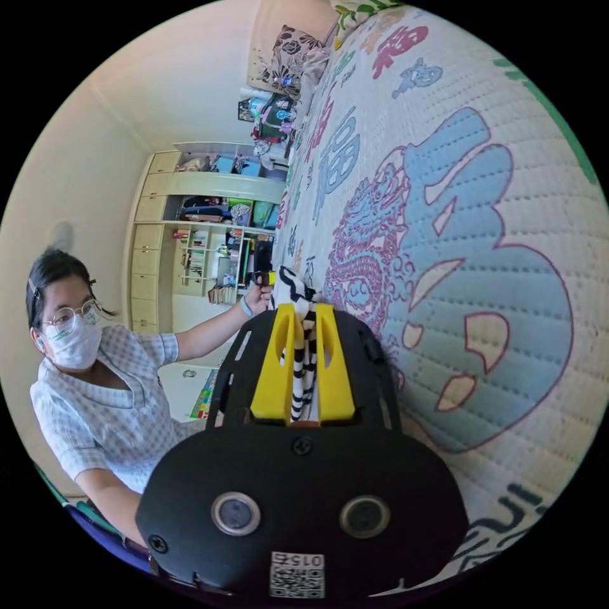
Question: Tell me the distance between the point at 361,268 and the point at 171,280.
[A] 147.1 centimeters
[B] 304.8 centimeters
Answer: B

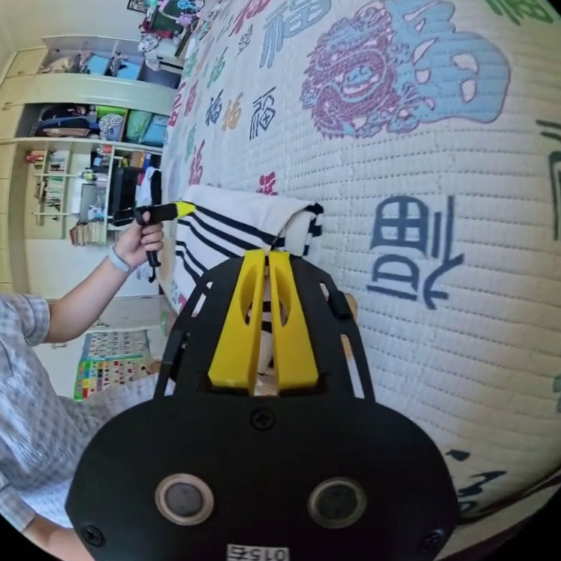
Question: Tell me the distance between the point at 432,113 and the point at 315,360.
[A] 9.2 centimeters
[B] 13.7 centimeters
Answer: B

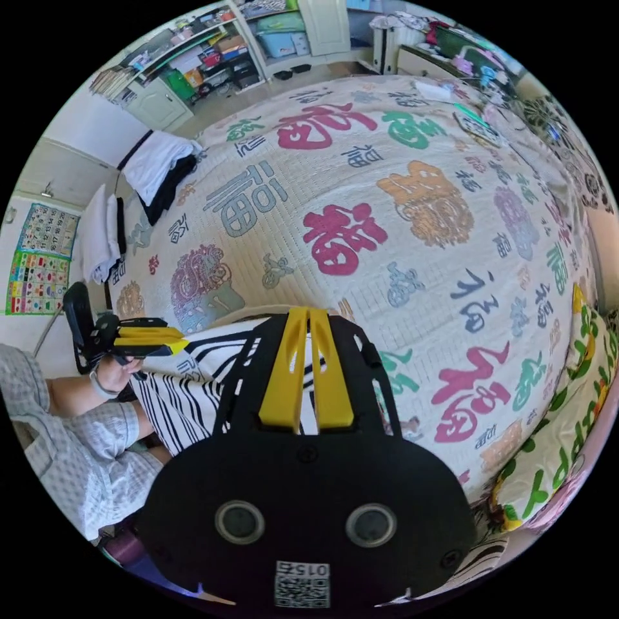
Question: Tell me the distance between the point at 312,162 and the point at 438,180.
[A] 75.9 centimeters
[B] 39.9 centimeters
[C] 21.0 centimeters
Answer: C

